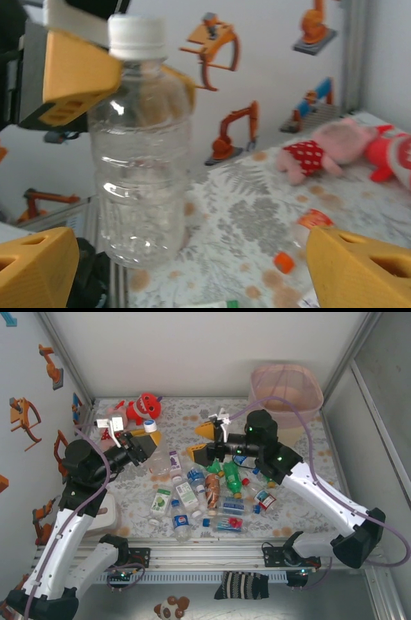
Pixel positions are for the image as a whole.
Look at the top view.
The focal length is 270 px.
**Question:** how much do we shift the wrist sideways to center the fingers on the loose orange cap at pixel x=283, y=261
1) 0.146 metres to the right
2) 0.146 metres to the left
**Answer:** 1

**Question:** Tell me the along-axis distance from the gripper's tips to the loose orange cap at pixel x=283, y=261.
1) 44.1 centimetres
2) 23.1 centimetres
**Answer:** 2

